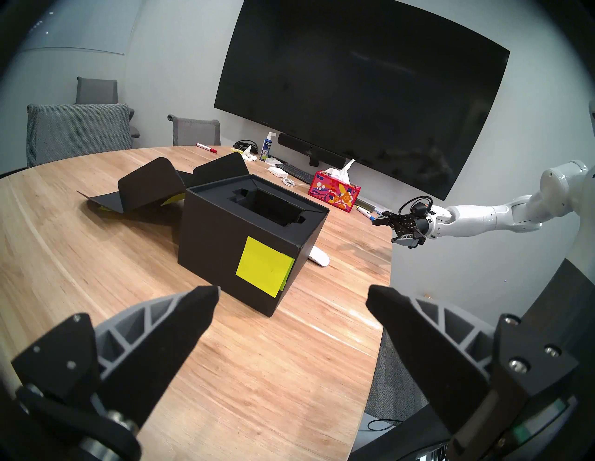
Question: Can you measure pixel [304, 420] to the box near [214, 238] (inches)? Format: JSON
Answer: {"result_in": 11.4}

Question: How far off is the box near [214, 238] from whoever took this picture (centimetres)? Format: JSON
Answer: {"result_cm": 36.4}

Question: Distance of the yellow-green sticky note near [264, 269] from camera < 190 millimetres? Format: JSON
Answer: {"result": false}

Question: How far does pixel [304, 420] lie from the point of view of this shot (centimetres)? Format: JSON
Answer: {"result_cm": 25.6}

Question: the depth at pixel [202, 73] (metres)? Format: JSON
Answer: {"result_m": 1.601}

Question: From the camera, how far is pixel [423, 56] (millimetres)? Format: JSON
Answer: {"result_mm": 1046}

